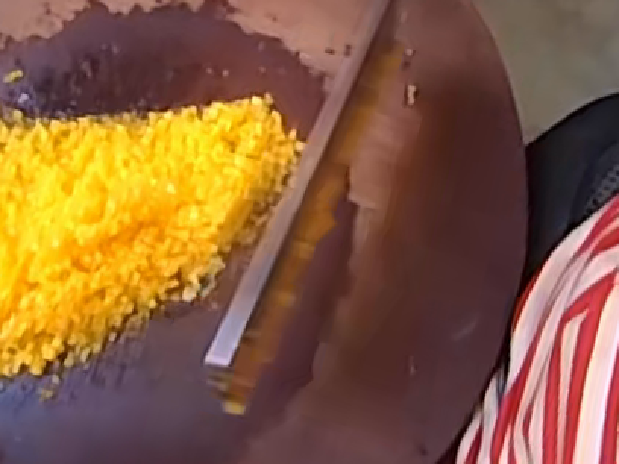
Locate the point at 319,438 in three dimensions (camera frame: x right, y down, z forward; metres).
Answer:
(0.003, 0.087, 0.394)

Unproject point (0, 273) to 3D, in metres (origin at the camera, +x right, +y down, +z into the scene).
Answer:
(-0.133, 0.018, 0.375)

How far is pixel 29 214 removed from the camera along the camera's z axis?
38.7 centimetres

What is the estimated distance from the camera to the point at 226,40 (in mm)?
419

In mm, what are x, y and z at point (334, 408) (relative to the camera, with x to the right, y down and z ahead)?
(10, 74, 396)

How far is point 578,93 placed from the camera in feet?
4.77

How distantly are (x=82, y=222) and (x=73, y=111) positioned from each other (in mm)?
68

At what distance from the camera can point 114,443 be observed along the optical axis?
388mm

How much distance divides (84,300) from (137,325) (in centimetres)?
2.8

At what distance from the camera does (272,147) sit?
1.328ft

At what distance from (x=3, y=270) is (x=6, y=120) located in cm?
7.7

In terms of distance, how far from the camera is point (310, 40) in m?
0.42

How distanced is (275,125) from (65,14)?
0.389 ft

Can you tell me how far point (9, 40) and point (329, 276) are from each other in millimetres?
191

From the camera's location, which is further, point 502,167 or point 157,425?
point 502,167

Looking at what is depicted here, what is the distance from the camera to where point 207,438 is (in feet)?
1.28

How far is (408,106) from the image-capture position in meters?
0.42

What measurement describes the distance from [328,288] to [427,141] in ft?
0.28

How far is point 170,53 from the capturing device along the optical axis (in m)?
0.42
